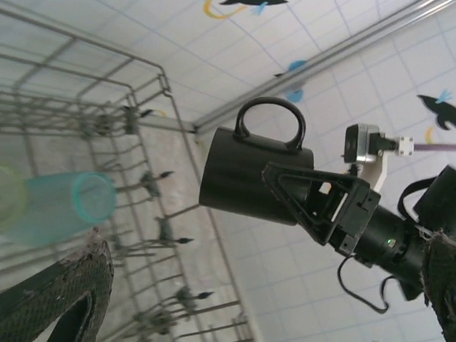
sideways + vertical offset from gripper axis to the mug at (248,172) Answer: left: 0.6 inches and down: 3.2 inches
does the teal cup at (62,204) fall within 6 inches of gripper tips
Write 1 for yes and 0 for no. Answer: 0
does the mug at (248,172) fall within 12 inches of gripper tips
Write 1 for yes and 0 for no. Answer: 1
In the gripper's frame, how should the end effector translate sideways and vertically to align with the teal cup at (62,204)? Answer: left: 8.1 inches and down: 5.1 inches
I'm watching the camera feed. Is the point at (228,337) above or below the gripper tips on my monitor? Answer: below
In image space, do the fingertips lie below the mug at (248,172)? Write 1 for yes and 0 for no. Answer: 1
